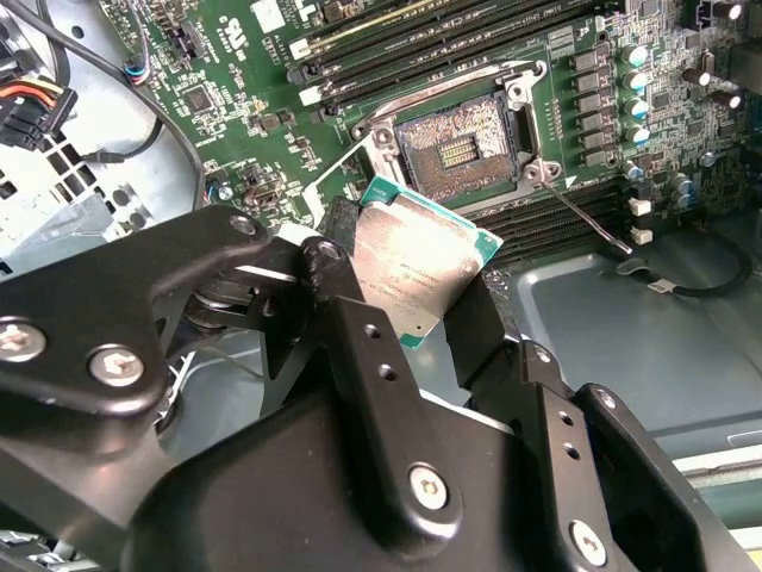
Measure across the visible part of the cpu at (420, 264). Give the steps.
Actual size ≈ 4.1 cm
Edge pixels: (359, 213), (457, 295)
Size in pixels = sqrt((457 - 359)^2 + (295 - 213)^2) = 128 px
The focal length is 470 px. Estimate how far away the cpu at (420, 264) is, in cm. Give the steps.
Depth = focal length * actual size / size in pixels = 470 * 4.1 / 128 = 15.1 cm
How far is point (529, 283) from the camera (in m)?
0.300
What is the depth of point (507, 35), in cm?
22.3
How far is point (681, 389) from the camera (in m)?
0.212
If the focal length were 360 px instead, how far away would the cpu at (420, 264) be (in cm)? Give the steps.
Depth = focal length * actual size / size in pixels = 360 * 4.1 / 128 = 11.5 cm
